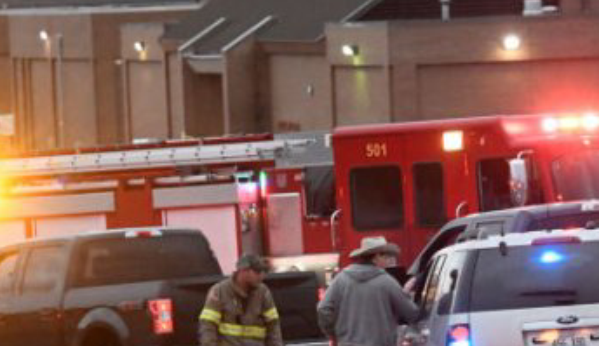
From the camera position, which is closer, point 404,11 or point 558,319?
point 558,319

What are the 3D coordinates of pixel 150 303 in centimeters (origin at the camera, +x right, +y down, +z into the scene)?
(-145, 127, 2515)

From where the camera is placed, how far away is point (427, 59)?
5656 cm

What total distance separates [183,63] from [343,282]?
168ft

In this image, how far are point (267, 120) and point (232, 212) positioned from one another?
3068 centimetres

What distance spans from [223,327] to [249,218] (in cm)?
1681

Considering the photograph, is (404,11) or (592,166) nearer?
(592,166)

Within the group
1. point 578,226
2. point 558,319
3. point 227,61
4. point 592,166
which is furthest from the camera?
point 227,61

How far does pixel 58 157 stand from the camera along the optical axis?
35.8m

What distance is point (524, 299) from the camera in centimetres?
1847

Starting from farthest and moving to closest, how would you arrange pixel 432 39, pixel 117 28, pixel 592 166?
pixel 117 28 > pixel 432 39 > pixel 592 166

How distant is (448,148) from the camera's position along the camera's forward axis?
1316 inches

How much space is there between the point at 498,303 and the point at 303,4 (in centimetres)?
4998

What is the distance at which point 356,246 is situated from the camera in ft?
112

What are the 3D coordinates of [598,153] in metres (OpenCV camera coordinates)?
(3.60, -0.23, 31.26)

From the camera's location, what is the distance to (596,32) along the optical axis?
5707 centimetres

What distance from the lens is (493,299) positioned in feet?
60.6

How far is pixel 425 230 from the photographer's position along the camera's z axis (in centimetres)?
3379

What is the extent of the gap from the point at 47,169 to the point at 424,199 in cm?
542

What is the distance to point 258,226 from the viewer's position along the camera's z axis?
3655 cm

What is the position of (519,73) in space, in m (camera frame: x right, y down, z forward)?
(4.84, -2.18, 57.07)

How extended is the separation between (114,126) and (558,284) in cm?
6099

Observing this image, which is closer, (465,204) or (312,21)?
(465,204)
